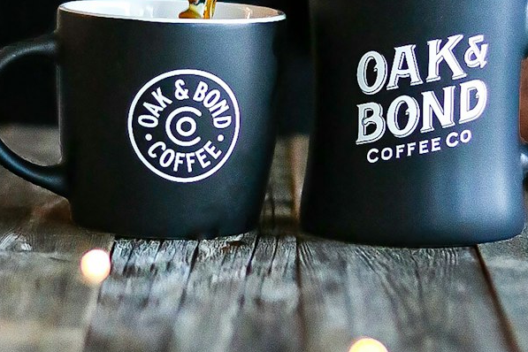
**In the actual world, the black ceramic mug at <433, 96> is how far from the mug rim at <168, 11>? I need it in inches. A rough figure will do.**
5

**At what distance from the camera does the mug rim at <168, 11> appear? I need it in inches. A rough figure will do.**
29

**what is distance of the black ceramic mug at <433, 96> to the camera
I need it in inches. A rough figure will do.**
26

